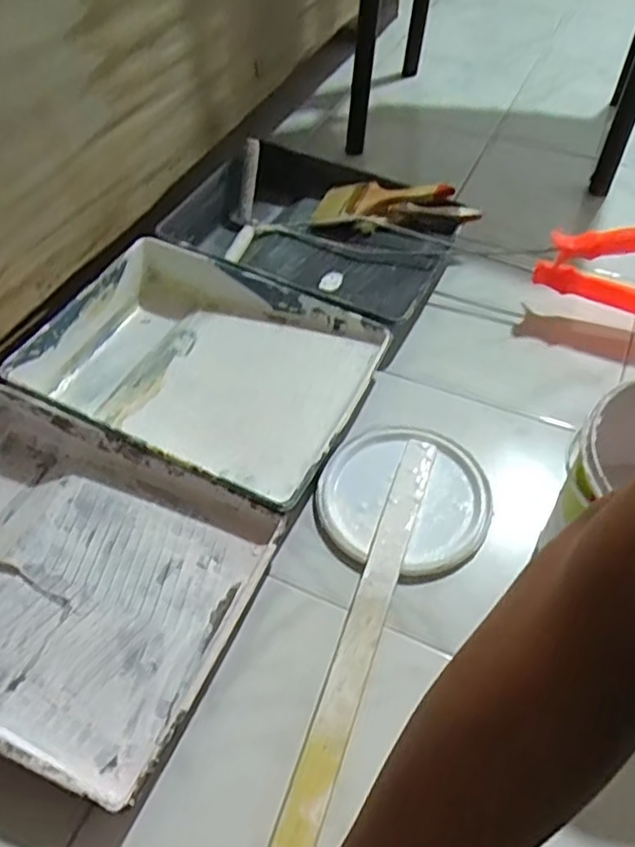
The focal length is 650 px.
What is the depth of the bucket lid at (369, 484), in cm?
67.1
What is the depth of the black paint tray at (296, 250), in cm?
89.6
